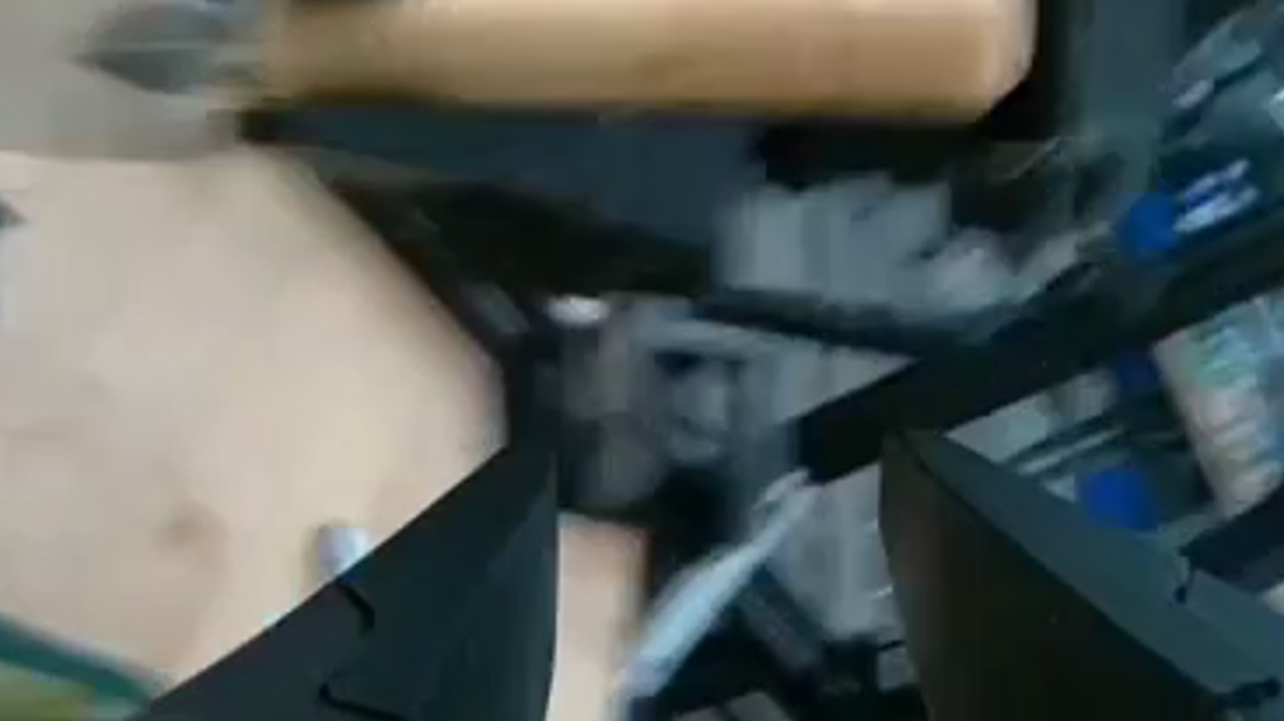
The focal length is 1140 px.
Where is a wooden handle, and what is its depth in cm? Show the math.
Location: (883, 33)
Edges: (267, 33), (1030, 33)
Size in the image = 1030 - 267 = 763 px
Actual size ≈ 9.5 cm
Distance from the camera = focal length * actual size / size in the image = 1140 * 9.5 / 763 = 14.2 cm
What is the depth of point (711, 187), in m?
0.172
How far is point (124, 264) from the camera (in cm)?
45.0
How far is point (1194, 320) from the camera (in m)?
0.567
